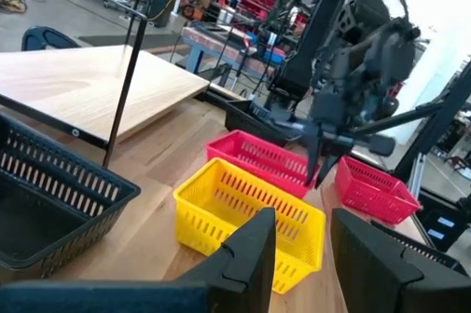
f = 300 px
[request] How distant is the yellow basket @ [224, 195] from the black basket @ [53, 199]?
Options: 9 cm | 17 cm
[reply] 17 cm
[request] How far away from the viewer does the black basket @ [53, 199] sit?
Options: 16 cm | 27 cm
[reply] 27 cm
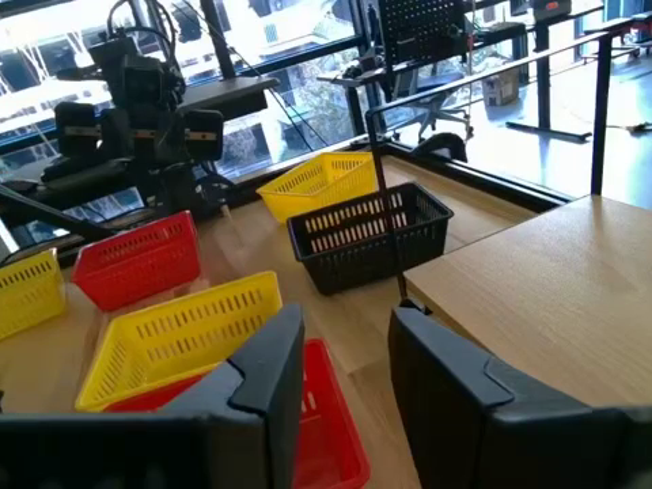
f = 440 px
[request] How distant is the black basket @ [330, 253] from the black frame rail @ [499, 189]?
Options: 45 cm | 16 cm | 27 cm
[reply] 27 cm
[request] How far away from the viewer does the red basket @ [137, 264] sit?
Options: 26 cm | 52 cm | 37 cm | 74 cm
[reply] 52 cm
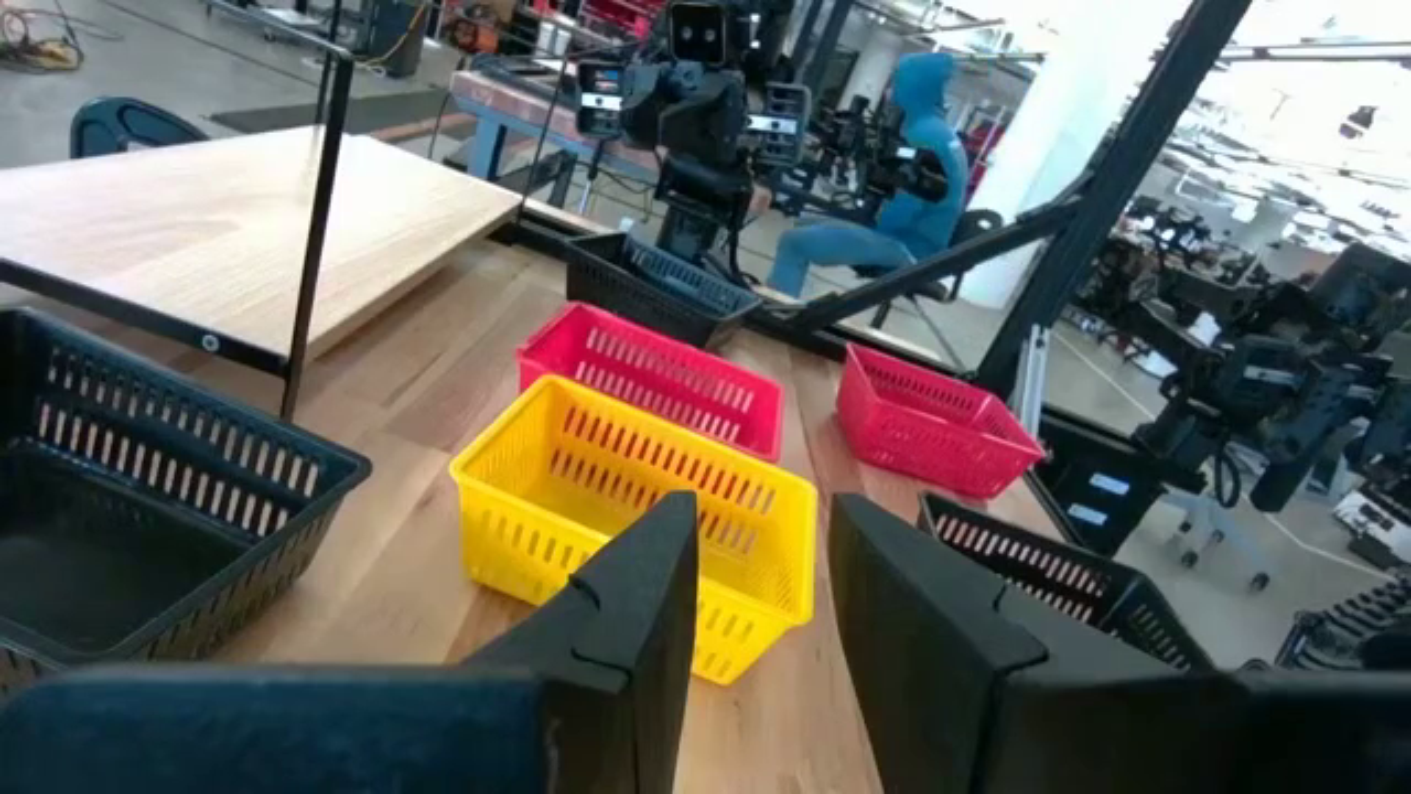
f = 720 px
[request] How distant is the black basket @ [173, 495] from the yellow basket @ [576, 462]?
Options: 37 cm | 80 cm | 17 cm
[reply] 17 cm
[request] How far away from the viewer does the red basket @ [933, 428] sit?
Options: 53 cm | 33 cm | 20 cm
[reply] 53 cm
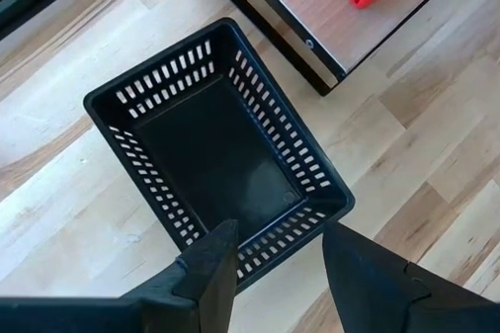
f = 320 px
[request] How far away from the viewer does the black basket sit?
Options: 41 cm | 16 cm | 10 cm | 26 cm
[reply] 26 cm
